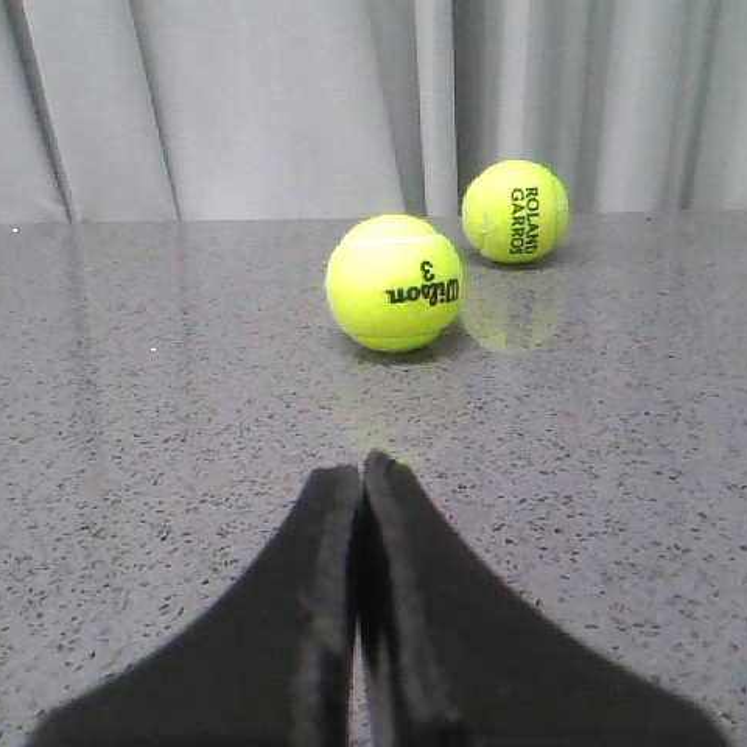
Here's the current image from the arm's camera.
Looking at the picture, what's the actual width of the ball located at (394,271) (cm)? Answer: About 6.4 centimetres.
